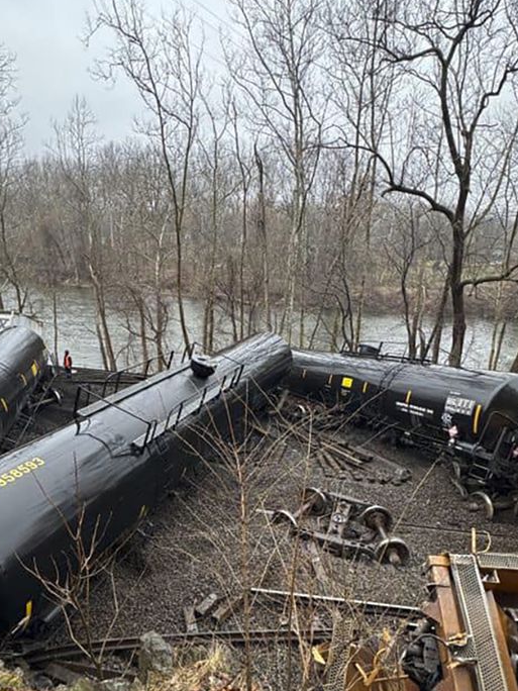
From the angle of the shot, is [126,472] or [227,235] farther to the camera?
[227,235]

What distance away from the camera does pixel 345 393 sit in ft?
46.9

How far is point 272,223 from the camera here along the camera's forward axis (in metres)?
34.3

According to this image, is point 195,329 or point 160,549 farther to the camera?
point 195,329

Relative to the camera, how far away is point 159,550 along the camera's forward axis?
8.43 meters

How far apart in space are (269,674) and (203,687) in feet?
5.04

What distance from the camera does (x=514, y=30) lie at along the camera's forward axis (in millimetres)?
16251

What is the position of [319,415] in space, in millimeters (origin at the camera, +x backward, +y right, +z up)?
(-13928, 1725, -2066)

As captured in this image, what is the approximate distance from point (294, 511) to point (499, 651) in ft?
18.0

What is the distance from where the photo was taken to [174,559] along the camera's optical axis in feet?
27.0

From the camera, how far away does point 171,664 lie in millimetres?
5007

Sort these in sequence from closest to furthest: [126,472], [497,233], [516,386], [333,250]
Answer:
[126,472]
[516,386]
[333,250]
[497,233]

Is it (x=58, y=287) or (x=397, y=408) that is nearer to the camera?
(x=397, y=408)

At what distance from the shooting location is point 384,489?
11143mm

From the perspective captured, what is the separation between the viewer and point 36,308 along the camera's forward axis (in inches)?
1414

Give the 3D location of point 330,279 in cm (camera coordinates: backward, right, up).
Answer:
(-2544, 361, 326)

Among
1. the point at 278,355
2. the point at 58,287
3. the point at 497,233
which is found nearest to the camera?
the point at 278,355

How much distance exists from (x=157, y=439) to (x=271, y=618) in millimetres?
3568

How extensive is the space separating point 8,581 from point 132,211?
954 inches

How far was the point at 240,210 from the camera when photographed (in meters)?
31.2

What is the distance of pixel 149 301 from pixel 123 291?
9136 millimetres

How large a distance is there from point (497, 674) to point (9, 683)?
16.1 feet

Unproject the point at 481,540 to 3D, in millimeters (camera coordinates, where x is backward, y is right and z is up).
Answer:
(-9249, 4314, -3825)
